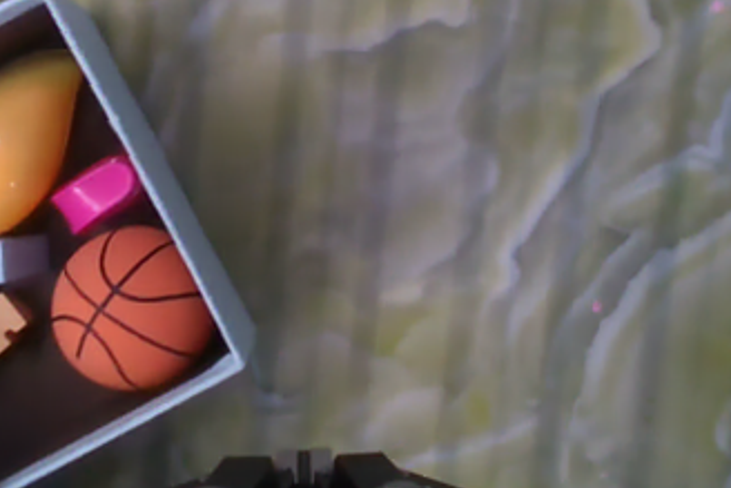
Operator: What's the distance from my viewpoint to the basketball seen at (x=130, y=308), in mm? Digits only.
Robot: 348
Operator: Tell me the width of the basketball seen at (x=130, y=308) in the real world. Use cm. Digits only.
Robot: 5.2
